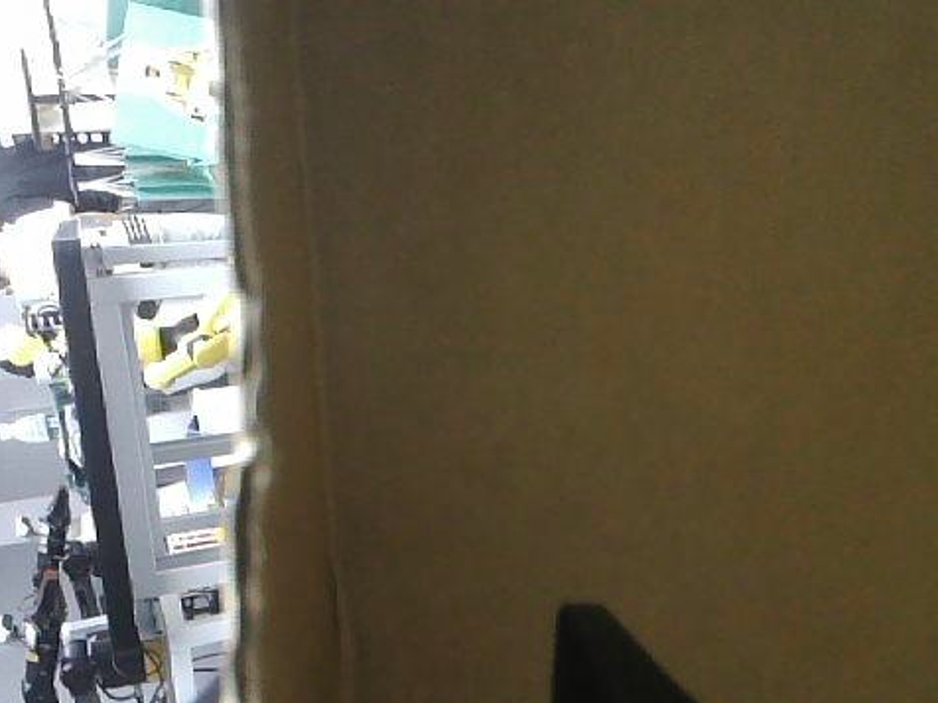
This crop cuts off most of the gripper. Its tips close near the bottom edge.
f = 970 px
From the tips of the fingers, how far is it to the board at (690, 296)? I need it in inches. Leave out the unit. 3.0
